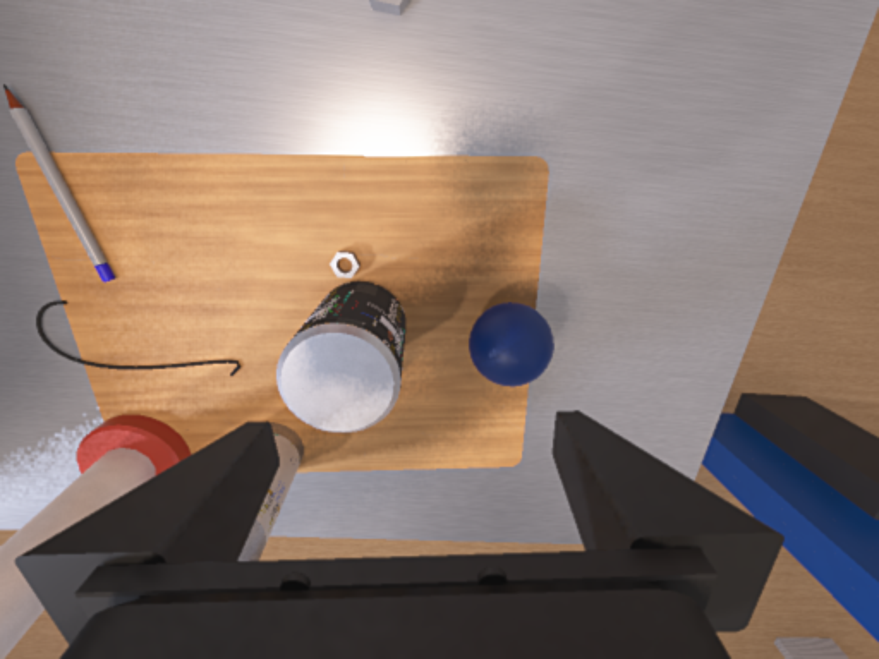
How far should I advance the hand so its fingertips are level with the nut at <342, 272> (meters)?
0.209 meters
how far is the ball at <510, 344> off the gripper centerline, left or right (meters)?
right: 0.059 meters
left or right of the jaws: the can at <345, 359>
left
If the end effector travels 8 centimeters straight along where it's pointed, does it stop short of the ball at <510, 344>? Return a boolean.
true
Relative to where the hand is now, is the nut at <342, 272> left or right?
left
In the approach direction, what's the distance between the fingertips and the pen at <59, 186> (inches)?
8.0 inches
